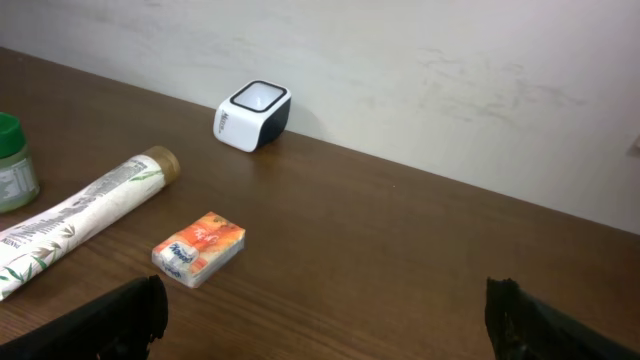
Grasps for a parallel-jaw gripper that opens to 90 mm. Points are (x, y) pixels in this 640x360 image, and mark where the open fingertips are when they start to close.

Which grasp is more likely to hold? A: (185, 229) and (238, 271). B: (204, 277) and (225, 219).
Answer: A

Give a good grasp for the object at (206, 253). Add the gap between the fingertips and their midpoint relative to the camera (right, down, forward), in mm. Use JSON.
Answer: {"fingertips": [[150, 256], [239, 265]], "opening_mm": 82, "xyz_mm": [-116, 78, 307]}

